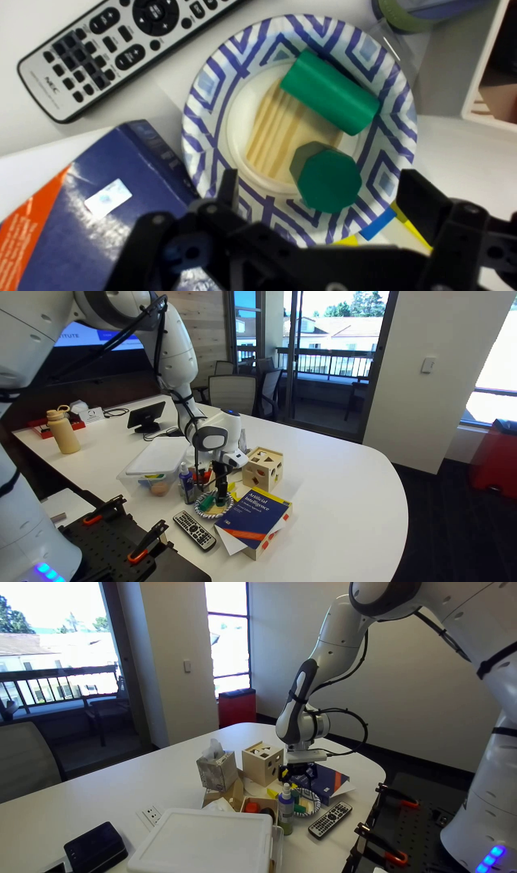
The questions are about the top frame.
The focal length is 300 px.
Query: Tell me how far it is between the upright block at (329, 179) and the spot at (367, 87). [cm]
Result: 7.2cm
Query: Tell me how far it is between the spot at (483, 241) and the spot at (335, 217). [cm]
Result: 11.6cm
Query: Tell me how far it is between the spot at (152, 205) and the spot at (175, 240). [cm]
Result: 8.6cm
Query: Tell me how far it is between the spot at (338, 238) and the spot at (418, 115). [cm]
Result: 11.2cm
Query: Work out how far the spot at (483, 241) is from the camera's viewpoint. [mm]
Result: 90mm
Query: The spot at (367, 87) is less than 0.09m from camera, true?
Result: No
